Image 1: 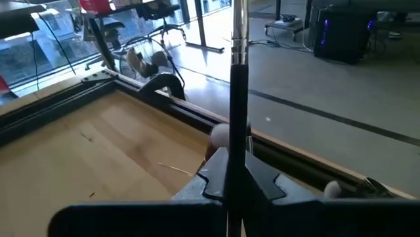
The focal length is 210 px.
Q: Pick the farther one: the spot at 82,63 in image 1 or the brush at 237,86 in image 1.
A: spot at 82,63 in image 1
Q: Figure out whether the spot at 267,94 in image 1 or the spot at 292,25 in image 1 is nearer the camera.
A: spot at 267,94 in image 1
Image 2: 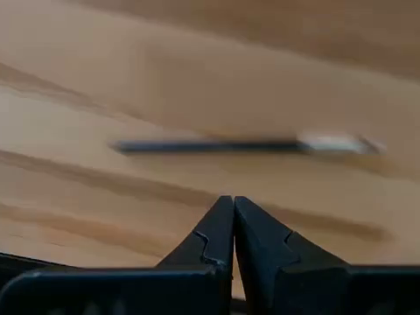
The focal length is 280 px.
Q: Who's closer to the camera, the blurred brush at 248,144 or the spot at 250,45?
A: spot at 250,45
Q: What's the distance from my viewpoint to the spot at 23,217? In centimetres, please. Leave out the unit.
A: 21
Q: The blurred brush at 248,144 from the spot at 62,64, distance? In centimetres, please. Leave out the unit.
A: 11
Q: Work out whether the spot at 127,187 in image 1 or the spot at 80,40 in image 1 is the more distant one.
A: spot at 80,40 in image 1
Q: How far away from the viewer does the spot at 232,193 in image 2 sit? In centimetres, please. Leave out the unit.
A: 18
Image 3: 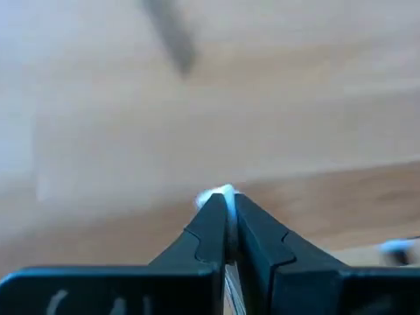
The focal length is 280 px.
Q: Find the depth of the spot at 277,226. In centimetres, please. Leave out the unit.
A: 8
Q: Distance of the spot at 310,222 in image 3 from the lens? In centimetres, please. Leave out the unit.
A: 15
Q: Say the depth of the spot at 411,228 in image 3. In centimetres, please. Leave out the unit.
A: 16
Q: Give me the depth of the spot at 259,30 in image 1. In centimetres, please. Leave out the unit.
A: 344
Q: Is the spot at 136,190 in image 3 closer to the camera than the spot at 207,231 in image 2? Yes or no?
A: no
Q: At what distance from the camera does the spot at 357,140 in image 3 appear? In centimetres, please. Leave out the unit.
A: 16
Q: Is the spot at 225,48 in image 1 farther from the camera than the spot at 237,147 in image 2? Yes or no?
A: yes
